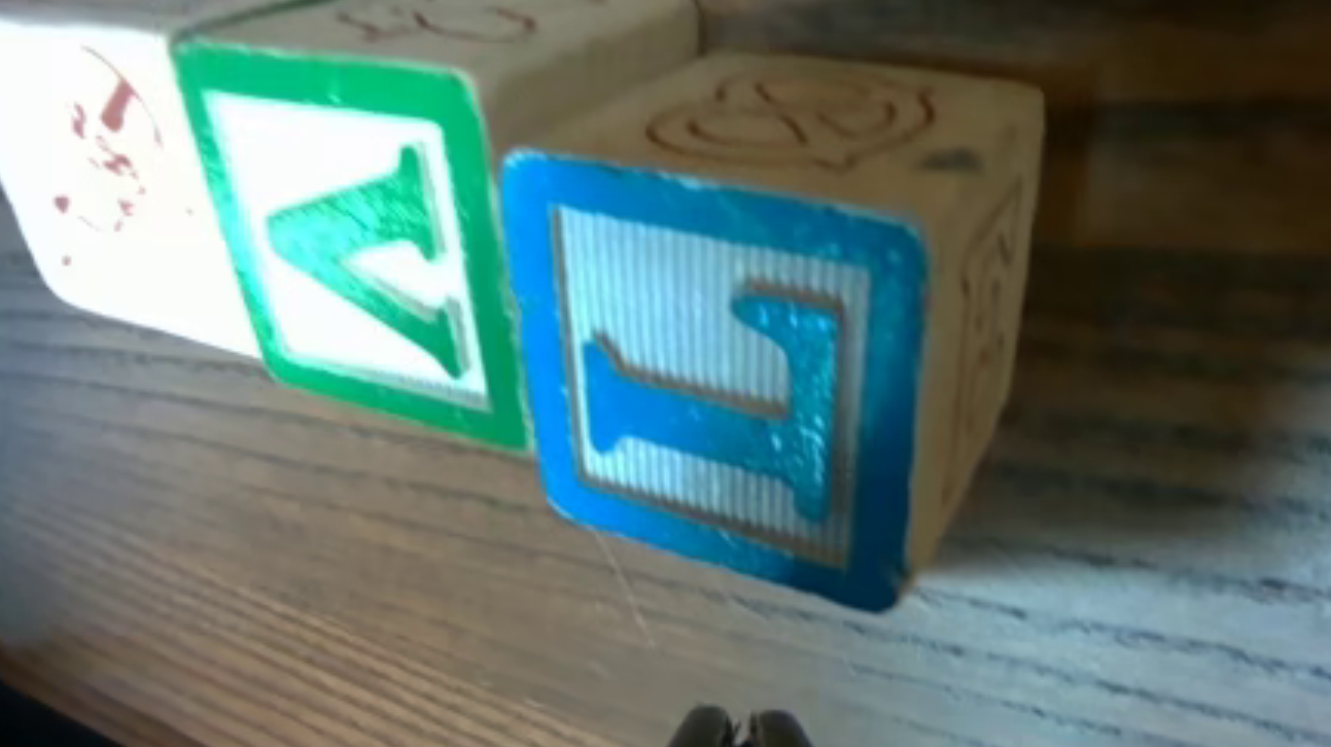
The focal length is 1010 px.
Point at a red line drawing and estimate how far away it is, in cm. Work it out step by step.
Pixel: (776, 118)
Opposite edges: (653, 121), (934, 121)
Size in pixels = 934 - 653 = 281 px
Actual size ≈ 1.9 cm
Distance = focal length * actual size / size in pixels = 1010 * 1.9 / 281 = 6.8 cm
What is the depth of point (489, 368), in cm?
7.6
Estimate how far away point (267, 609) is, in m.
0.180
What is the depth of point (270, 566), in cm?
17.1
